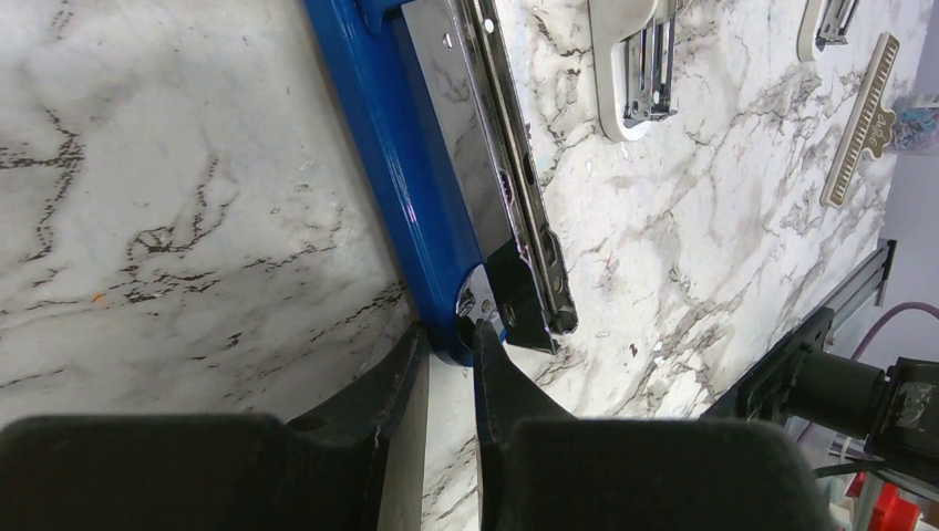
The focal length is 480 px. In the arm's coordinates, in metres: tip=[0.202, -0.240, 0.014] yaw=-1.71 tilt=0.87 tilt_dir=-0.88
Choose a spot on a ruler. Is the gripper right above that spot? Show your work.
Ruler: pixel (872, 121)
Spot straight below the gripper: (433, 323)
Offset right in the image ≈ 0.433 m
Offset up in the image ≈ 0.075 m
Image right, in the arm's axes = (cos(yaw), sin(yaw)) = (cos(-1.71), sin(-1.71)) = (-0.139, -0.990)
Image up, in the arm's axes = (-sin(yaw), cos(yaw)) = (0.990, -0.139)
Move = offset right * image right + offset up * image up = 0.433 * (-0.139, -0.990) + 0.075 * (0.990, -0.139) = (0.014, -0.439) m
Target = tip + move = (0.202, -0.240) + (0.014, -0.439) = (0.216, -0.679) m
Length of the move = sqrt(0.014^2 + (-0.439)^2) = 0.439 m
Lined up (within 0.02 m)? 0.439 >= 0.02, so no
